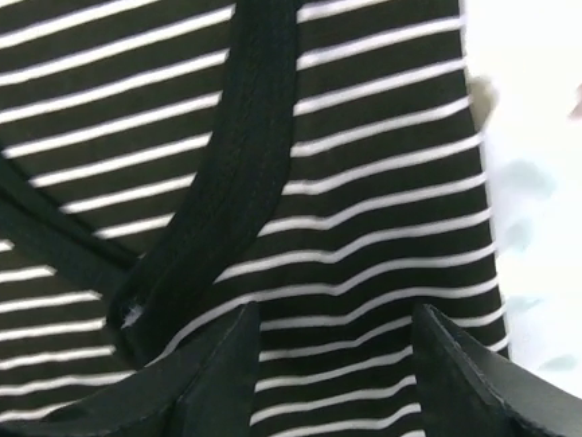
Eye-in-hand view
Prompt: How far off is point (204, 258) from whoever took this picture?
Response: around 14.9 centimetres

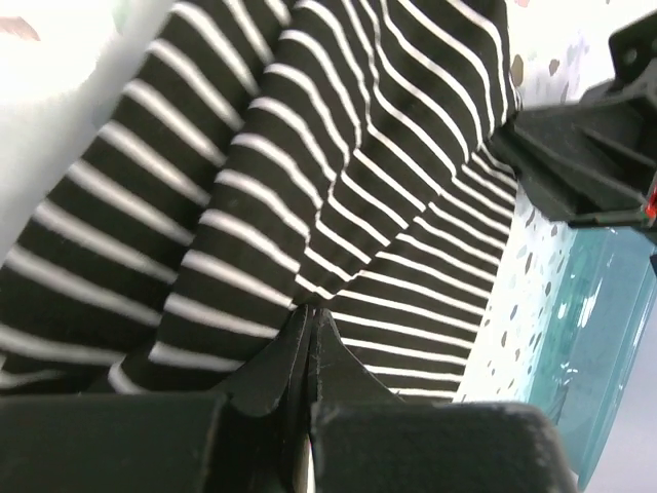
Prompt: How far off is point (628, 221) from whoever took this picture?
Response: around 22.1 centimetres

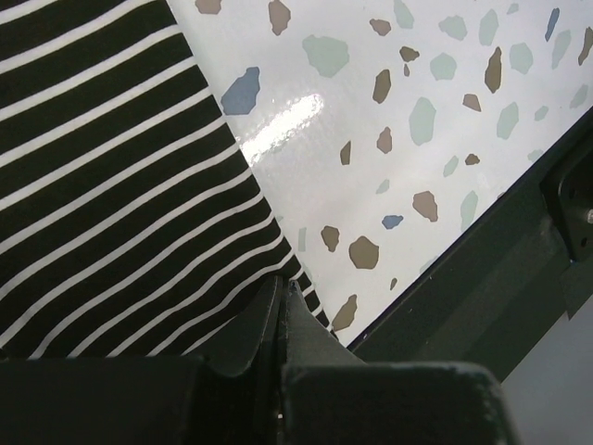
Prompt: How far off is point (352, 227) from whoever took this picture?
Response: around 16.3 centimetres

